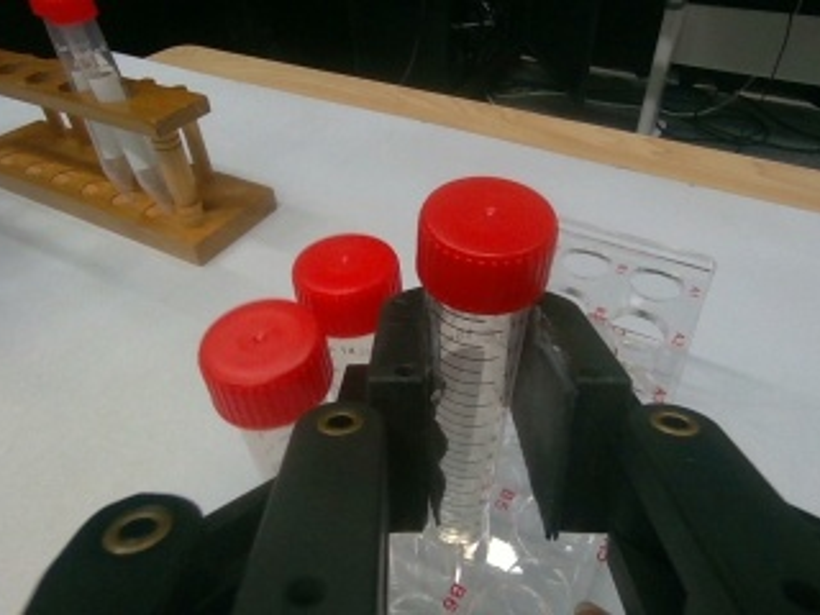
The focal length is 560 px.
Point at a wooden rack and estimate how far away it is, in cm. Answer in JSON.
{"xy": [37, 160], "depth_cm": 38.4}
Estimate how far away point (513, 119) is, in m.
0.482
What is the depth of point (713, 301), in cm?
27.8
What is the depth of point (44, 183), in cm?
36.1
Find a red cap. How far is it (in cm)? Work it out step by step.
Position in the image: (485, 234)
Edge pixels: (418, 246), (554, 246)
Apparent size = 554 - 418 = 136 px
Physical size ≈ 1.7 cm
Depth = focal length × physical size / apparent size = 560 × 1.7 / 136 = 7.0 cm
